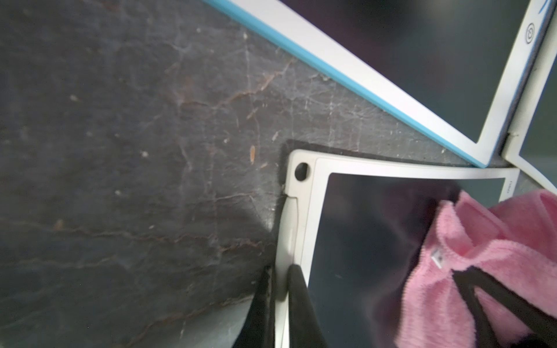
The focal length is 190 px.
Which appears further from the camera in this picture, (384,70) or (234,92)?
(384,70)

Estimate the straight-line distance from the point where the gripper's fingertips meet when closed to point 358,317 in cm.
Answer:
6.9

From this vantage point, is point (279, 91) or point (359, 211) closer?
point (279, 91)

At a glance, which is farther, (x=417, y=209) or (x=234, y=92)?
(x=417, y=209)

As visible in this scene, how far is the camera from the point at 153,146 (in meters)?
0.065

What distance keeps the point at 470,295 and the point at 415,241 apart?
5.0cm

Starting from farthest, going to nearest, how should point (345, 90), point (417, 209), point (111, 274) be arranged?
point (417, 209) > point (345, 90) > point (111, 274)

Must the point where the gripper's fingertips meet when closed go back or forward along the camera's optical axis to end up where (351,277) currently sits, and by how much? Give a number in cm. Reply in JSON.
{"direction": "forward", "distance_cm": 1.9}

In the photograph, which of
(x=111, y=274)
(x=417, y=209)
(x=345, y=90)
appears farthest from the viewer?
(x=417, y=209)

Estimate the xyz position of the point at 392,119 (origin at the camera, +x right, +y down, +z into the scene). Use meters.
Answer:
(0.060, -0.025, 0.104)

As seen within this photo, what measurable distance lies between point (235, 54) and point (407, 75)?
0.283 feet

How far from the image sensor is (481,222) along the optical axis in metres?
0.130

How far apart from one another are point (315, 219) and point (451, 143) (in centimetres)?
10.7

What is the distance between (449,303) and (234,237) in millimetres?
159

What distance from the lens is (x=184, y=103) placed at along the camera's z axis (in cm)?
6.6

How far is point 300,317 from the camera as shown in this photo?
65 mm

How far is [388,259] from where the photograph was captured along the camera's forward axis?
0.124 metres

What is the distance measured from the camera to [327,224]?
0.098 meters

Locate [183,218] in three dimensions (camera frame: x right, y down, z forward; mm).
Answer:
(-36, 17, 73)

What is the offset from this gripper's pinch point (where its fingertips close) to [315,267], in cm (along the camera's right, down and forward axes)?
(1.9, -0.3, 0.5)

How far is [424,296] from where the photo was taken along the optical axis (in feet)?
0.456

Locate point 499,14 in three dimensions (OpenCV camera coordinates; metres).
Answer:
(0.134, -0.089, 0.118)

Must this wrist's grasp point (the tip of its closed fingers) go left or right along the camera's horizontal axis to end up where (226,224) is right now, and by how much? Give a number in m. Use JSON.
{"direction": "left", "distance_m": 0.022}

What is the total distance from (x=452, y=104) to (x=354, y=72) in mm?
79

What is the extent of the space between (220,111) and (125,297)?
72 millimetres

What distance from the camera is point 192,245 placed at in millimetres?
76

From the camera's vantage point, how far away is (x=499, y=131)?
152 mm
